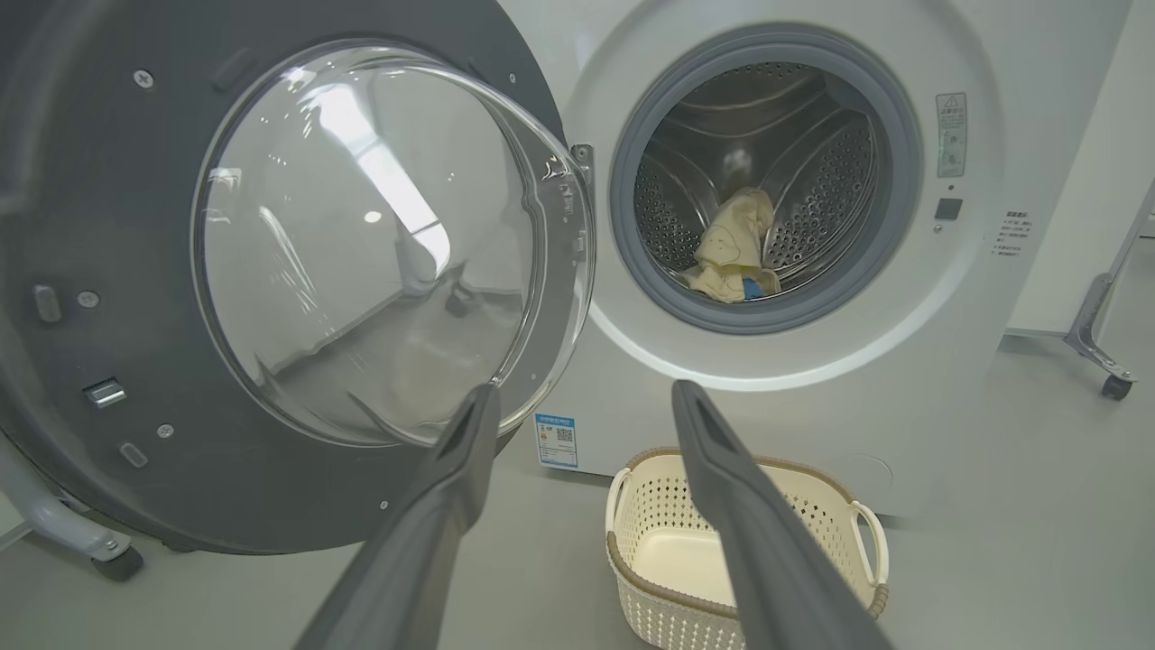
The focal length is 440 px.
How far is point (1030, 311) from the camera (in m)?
0.932
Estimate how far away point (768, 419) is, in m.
0.570
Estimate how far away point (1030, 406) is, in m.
1.016
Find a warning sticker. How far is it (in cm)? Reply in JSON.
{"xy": [952, 102], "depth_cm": 38.3}
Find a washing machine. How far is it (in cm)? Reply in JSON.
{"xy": [254, 412], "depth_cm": 24.1}
